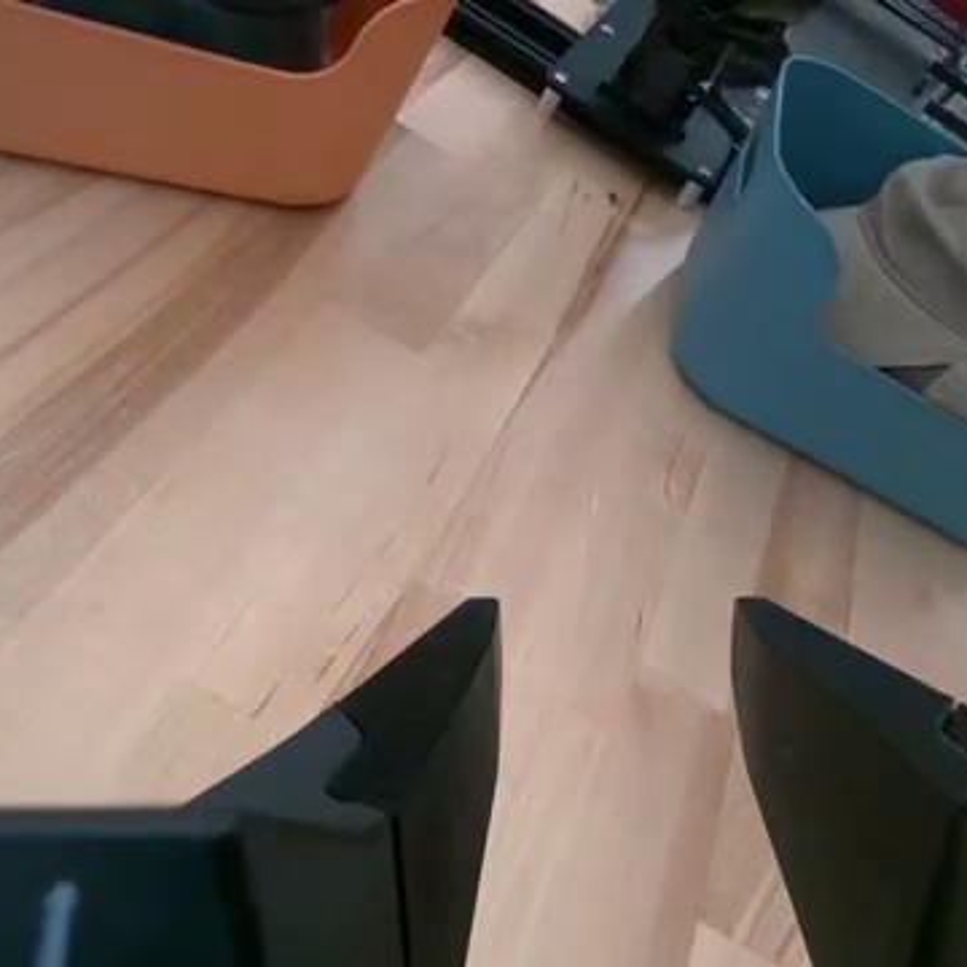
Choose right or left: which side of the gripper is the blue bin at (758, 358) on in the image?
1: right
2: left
1
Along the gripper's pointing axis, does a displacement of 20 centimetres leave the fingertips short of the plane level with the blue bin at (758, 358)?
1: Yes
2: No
1
